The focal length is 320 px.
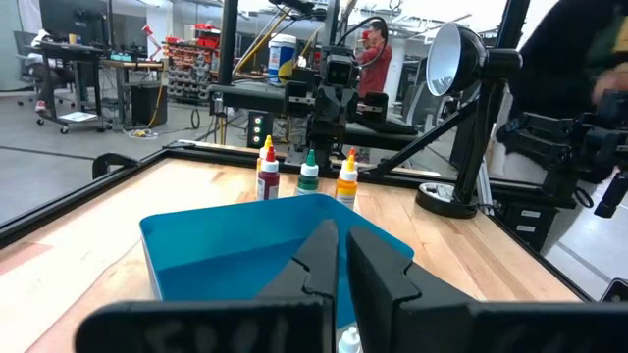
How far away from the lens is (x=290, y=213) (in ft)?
1.461

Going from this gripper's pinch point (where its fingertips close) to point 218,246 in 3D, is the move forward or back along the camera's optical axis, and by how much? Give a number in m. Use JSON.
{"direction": "forward", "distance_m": 0.293}

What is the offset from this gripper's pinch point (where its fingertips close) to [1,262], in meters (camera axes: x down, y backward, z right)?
(0.070, -0.233, -0.353)

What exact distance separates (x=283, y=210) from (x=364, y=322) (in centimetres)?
36.2

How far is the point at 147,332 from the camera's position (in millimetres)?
35

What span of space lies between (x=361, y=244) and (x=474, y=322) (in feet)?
0.158

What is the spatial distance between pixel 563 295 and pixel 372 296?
489 millimetres

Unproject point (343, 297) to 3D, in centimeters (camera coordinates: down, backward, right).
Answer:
(12.0, -32.3, 2.8)

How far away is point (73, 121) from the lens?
328.5 cm

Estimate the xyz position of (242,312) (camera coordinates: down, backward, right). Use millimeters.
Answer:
(15, -35, -8)

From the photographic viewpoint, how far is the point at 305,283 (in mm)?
63

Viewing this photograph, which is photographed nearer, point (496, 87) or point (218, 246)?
point (218, 246)

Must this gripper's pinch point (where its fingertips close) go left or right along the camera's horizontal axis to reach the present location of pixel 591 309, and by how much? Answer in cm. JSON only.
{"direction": "right", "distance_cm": 2.2}

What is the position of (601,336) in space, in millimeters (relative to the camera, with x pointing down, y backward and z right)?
(18, -37, 33)

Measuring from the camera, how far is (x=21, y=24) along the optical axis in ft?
11.312

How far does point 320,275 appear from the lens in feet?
0.220

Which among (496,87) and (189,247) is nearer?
(189,247)

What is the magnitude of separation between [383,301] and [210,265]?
1.182 ft

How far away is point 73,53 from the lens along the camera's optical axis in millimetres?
3203

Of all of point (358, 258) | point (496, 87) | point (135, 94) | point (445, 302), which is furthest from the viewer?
point (135, 94)

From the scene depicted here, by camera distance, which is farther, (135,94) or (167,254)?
(135,94)

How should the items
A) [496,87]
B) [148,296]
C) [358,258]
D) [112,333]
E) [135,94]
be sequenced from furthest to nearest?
[135,94] > [496,87] > [148,296] > [358,258] > [112,333]

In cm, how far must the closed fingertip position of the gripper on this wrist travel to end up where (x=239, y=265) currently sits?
31.8

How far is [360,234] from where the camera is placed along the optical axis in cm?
9.3

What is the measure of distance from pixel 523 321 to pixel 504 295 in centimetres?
45.1

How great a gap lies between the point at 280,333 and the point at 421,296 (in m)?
0.034

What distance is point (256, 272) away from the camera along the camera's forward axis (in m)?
0.390
